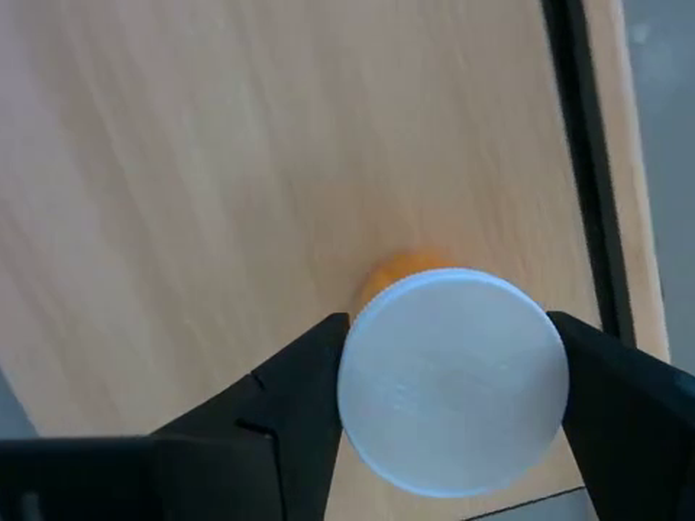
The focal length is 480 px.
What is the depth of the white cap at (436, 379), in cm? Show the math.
Physical span ≈ 4.3 cm
Opposite edges: (342, 361), (564, 405)
Apparent span = √((564 - 342)² + (405 - 361)²) = 226 px
Distance from the camera = focal length × physical span / apparent span = 480 × 4.3 / 226 = 9.1 cm
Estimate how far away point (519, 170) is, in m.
0.146
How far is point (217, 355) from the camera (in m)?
0.156
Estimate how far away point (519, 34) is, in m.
0.136
